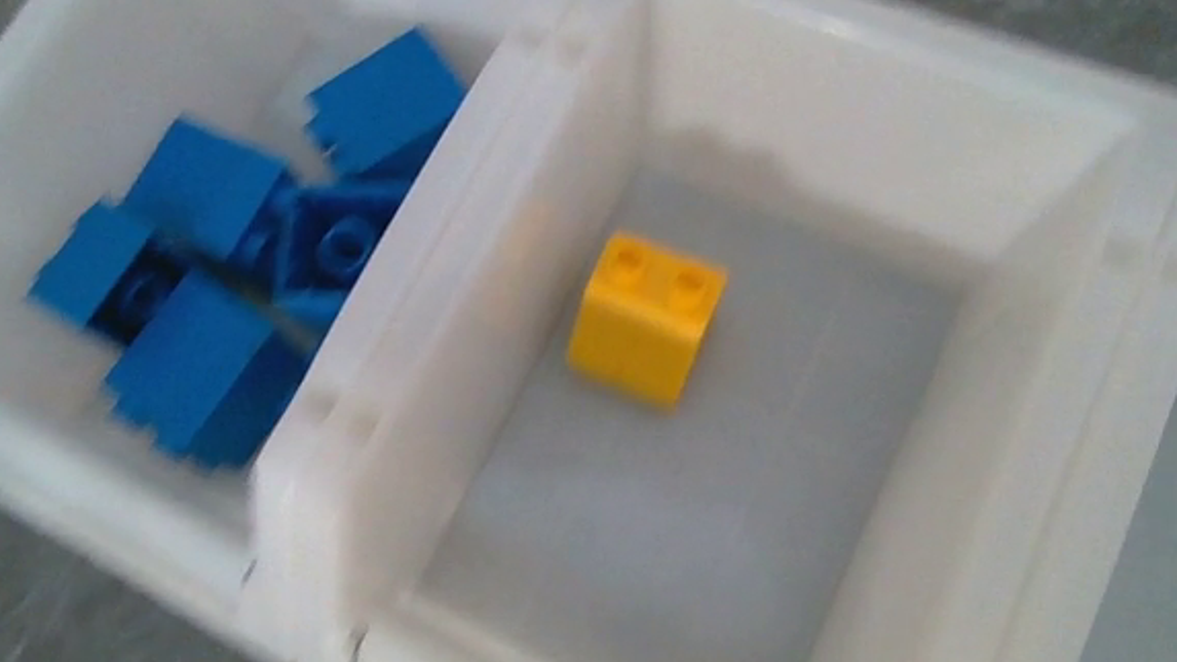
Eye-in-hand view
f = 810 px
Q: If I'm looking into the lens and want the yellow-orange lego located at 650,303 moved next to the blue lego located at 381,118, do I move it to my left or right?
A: Right.
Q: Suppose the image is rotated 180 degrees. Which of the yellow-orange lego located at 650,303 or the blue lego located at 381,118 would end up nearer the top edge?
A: The yellow-orange lego.
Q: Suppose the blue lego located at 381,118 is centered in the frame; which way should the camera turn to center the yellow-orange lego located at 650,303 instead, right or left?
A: Right.
